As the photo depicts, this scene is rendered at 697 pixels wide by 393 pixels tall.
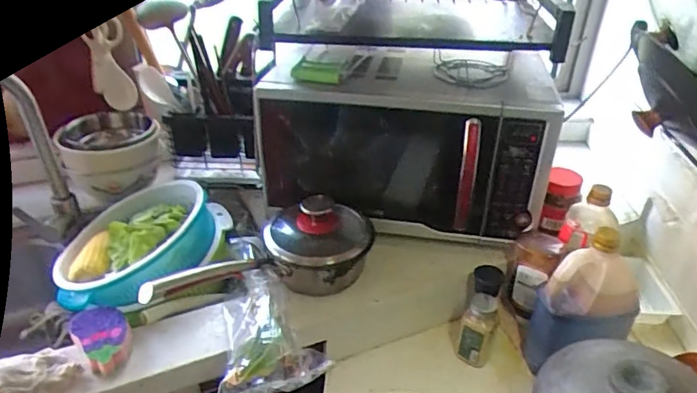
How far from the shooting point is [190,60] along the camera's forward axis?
3.458 feet

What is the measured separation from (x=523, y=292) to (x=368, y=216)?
29.2 cm

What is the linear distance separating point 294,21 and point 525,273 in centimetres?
57.1

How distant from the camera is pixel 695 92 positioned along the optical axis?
765mm

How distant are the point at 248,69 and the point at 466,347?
667mm

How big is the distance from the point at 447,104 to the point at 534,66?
321 mm

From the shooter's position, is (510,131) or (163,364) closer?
(163,364)

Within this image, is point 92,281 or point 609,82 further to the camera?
point 609,82

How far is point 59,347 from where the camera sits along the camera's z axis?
75.4 centimetres

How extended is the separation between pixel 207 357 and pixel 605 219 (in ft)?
2.140

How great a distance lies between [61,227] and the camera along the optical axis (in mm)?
964

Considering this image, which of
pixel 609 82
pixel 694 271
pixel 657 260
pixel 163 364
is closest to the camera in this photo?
pixel 163 364

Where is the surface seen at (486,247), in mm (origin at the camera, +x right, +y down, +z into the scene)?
(241, 89, 912)

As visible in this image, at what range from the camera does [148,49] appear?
3.694 ft

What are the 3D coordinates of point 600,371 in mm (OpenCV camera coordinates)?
(260, 181, 537)

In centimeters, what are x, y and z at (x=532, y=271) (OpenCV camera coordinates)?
(30.1, 12.3, 85.3)

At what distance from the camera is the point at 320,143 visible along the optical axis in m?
1.153

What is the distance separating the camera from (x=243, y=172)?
1.084 metres

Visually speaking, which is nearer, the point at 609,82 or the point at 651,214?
the point at 651,214

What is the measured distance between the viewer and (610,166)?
1.245 meters

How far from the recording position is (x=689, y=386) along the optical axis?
1.747ft

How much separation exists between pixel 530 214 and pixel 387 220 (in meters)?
0.239

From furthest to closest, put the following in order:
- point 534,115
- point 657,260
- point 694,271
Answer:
point 657,260
point 694,271
point 534,115
